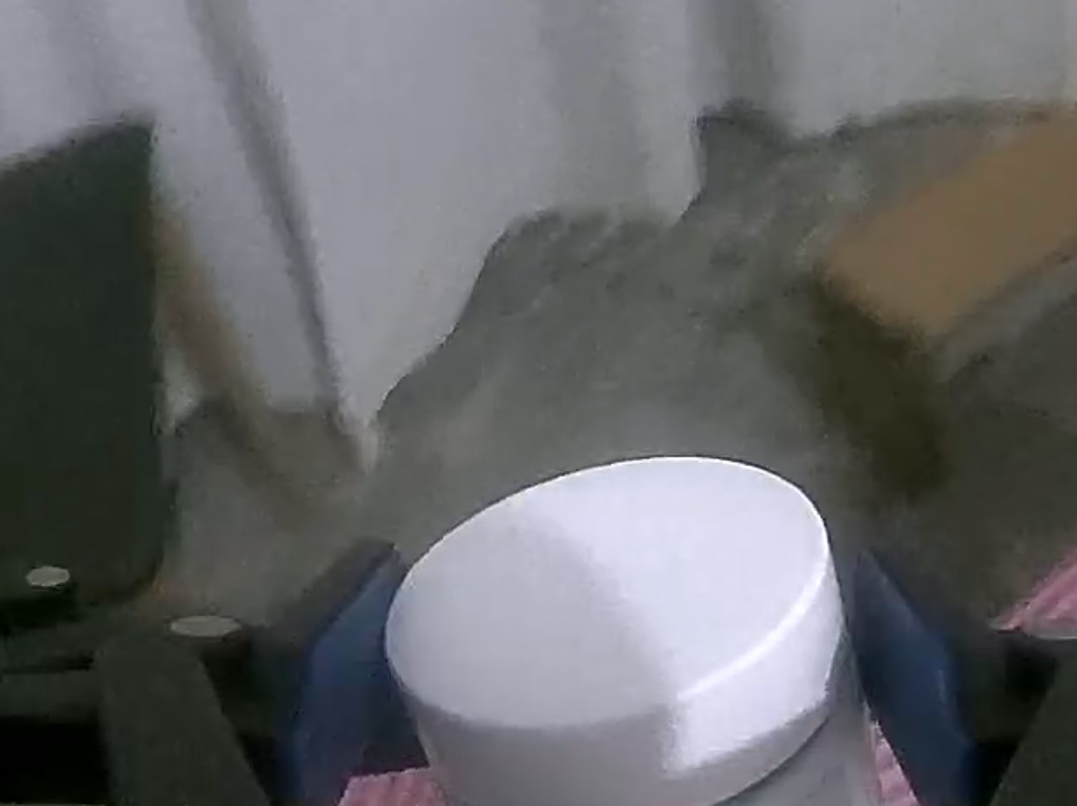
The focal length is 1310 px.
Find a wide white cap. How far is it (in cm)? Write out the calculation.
Pixel: (596, 590)
Edge pixels: (404, 693), (840, 601)
Apparent span = √((840 − 404)² + (693 − 601)²) = 446 px
Actual span ≈ 3.8 cm
Depth = focal length × actual span / apparent span = 1310 × 3.8 / 446 = 11.2 cm
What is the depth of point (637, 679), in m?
0.101
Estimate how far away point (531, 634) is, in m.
0.109
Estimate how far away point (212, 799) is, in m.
0.067
